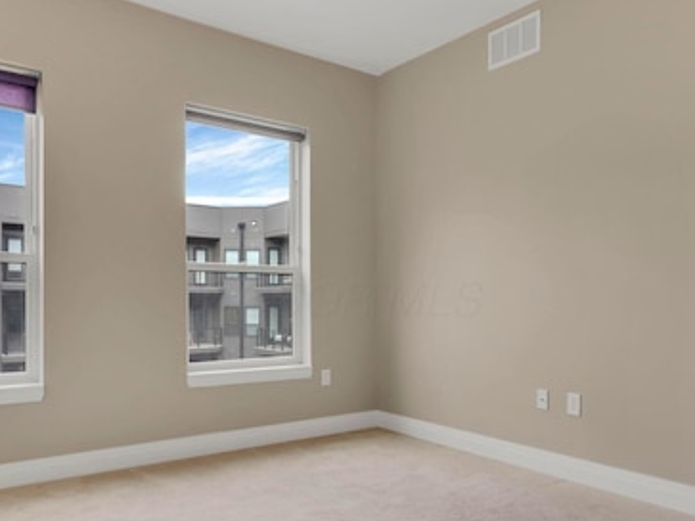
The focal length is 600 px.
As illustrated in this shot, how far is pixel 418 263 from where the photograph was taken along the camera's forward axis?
451 cm

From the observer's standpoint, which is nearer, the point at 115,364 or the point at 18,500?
the point at 18,500

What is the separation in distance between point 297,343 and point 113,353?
4.59ft

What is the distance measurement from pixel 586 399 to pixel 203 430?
2.42 meters

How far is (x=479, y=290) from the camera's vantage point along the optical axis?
4.02 m

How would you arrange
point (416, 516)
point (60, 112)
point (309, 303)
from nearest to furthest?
1. point (416, 516)
2. point (60, 112)
3. point (309, 303)

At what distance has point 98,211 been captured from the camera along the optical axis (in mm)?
3617

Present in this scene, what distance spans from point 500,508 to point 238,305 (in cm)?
232

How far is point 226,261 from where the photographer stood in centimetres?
431

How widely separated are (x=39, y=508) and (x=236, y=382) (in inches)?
57.0

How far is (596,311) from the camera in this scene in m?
3.30

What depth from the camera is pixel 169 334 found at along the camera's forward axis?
3.84m

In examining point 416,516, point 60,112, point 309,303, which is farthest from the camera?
point 309,303

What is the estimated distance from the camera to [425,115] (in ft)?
14.8

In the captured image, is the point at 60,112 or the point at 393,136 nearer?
the point at 60,112

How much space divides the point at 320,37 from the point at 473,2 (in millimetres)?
1090

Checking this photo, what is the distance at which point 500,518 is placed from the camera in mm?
2755

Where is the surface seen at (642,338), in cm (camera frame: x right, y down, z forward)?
(155, 41, 308)

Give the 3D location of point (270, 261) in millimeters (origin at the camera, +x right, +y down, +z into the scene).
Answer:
(-576, 17, 4557)

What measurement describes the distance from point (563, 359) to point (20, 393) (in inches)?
121

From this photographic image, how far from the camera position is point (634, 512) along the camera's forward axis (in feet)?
9.23

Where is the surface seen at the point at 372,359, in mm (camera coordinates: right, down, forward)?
(207, 810, 4818)

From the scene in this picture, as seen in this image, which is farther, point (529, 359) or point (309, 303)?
point (309, 303)
